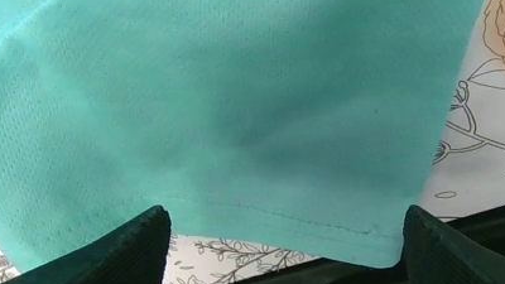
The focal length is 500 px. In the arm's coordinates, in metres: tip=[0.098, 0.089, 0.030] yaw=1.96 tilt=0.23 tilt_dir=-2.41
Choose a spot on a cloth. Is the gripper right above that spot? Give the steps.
Cloth: pixel (217, 34)
Where the gripper would land: (291, 169)
Offset right in the image ≈ -0.019 m
Offset up in the image ≈ 0.052 m
Image right, in the arm's axes = (cos(yaw), sin(yaw)) = (cos(1.96), sin(1.96)) = (-0.379, 0.925)
Image up, in the arm's axes = (-sin(yaw), cos(yaw)) = (-0.925, -0.379)
Move = offset right × image right + offset up × image up = -0.019 × (-0.379, 0.925) + 0.052 × (-0.925, -0.379) = (-0.041, -0.037) m
Target = tip + move = (0.098, 0.089) + (-0.041, -0.037) = (0.057, 0.052) m
Distance to move = √((-0.041)² + (-0.037)²) = 0.055 m
Lined up (within 0.02 m)? 0.055 ≥ 0.02, so no
